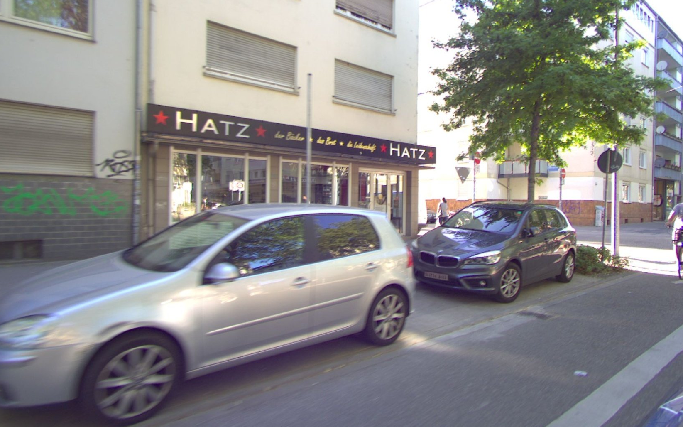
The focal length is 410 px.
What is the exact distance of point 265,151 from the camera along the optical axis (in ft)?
36.7

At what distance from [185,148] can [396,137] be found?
24.8ft

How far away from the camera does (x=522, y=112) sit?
38.9 feet

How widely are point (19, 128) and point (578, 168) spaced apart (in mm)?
29782

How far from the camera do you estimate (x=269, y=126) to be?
430 inches

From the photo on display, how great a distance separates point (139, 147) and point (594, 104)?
11821 mm

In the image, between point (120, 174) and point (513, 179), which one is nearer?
point (120, 174)

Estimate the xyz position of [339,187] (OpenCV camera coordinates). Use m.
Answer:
(-0.07, -0.84, 13.65)

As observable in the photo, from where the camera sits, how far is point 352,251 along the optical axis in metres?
4.29

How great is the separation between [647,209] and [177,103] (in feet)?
124

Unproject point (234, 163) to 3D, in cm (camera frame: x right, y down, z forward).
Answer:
(-365, -166, 1405)

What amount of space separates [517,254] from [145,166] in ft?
26.4

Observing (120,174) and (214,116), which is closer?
(120,174)

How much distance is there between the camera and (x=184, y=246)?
3.86 meters

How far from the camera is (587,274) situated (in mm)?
9191

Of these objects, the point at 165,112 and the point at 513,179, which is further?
the point at 513,179

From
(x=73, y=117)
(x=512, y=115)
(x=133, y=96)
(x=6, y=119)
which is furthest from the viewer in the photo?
(x=512, y=115)

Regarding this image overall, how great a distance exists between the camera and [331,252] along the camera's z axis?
5.07m

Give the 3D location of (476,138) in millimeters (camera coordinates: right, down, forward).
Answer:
(4502, -2395, 13720)

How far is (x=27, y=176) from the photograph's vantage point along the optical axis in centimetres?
812

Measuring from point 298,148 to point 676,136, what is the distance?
40899 mm

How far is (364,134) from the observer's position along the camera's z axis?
44.9 ft

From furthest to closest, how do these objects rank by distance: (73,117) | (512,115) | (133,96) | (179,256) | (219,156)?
(219,156) > (512,115) > (133,96) > (73,117) > (179,256)
